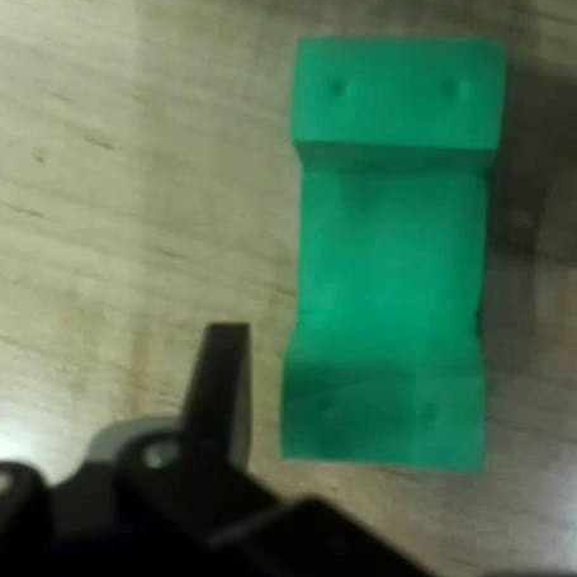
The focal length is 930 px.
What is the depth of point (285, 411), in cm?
17.0
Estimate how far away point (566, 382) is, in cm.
20.3
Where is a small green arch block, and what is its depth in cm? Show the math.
Pixel: (391, 259)
Edges: (375, 464), (401, 40)
Apparent size = sqrt((401 - 375)^2 + (464 - 40)^2) = 425 px
Physical size ≈ 7.6 cm
Distance = focal length * physical size / apparent size = 930 * 7.6 / 425 = 16.6 cm
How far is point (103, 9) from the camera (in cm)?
20.2
